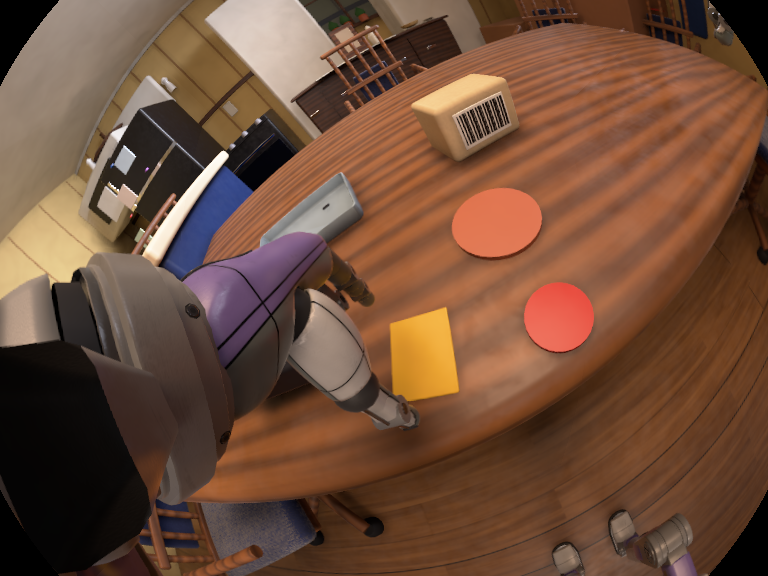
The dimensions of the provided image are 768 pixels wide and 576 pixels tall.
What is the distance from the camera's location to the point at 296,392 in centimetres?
27.9

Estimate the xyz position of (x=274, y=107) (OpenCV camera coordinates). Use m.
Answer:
(-1.356, -2.235, 2.503)

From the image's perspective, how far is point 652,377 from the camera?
0.501 meters

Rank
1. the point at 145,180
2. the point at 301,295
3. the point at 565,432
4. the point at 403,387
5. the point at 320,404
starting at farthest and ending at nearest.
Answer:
the point at 145,180
the point at 565,432
the point at 320,404
the point at 403,387
the point at 301,295

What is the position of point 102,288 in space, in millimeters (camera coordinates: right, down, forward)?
(-53, 0, 28)

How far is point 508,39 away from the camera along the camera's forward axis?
63.0 centimetres

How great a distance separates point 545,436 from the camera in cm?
63.6

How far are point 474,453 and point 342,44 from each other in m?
2.214

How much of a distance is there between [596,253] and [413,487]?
954 mm

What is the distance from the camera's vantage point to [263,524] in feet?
1.398

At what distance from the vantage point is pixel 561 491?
0.505 meters

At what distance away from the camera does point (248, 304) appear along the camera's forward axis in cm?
6.3

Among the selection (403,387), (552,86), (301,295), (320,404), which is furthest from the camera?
(552,86)

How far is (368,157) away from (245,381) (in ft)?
1.752

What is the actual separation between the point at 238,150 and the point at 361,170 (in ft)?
7.997

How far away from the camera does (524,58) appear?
45.9cm

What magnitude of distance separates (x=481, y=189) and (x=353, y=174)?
289mm

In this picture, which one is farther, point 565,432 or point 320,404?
point 565,432

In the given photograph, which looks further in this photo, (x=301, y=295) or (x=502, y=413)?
(x=502, y=413)

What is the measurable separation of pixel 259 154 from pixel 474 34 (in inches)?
113.11

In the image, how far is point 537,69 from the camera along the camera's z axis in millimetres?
395

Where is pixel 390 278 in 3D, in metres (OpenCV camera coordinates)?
(0.007, -0.011, 0.294)

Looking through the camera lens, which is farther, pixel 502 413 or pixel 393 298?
pixel 393 298
